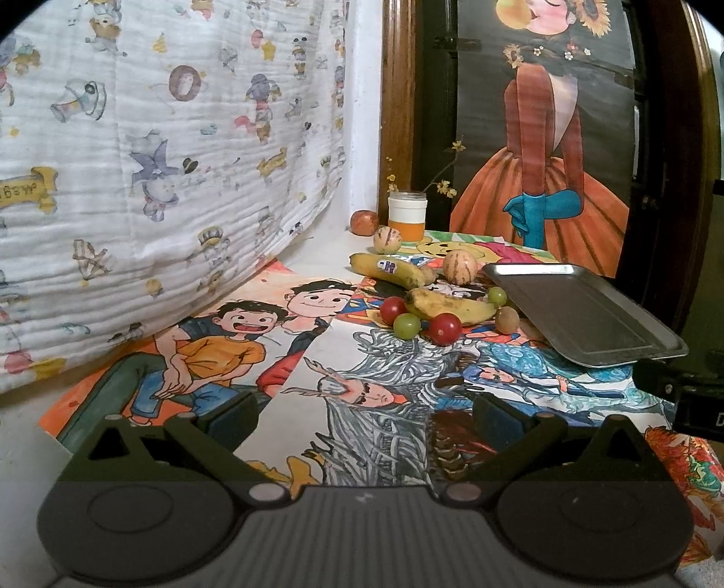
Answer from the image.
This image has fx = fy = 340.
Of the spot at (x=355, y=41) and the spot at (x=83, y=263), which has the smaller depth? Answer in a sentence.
It looks like the spot at (x=83, y=263) is nearer.
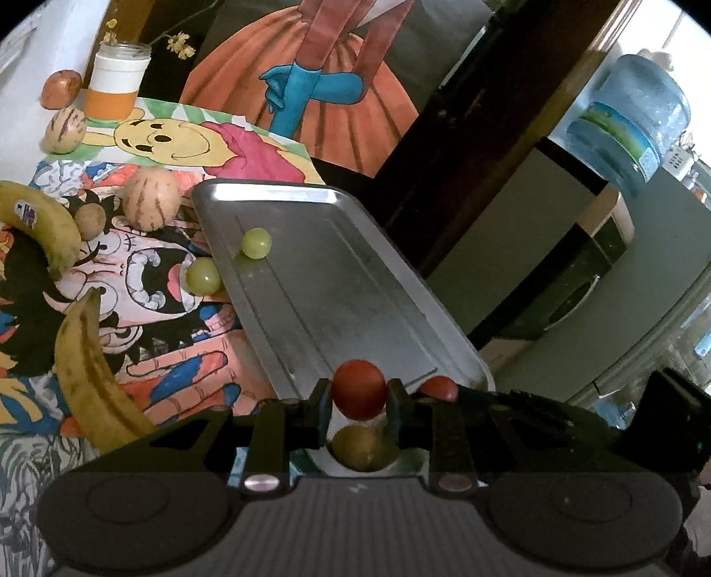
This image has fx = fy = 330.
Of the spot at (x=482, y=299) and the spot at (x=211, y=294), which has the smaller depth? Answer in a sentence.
It looks like the spot at (x=211, y=294) is nearer.
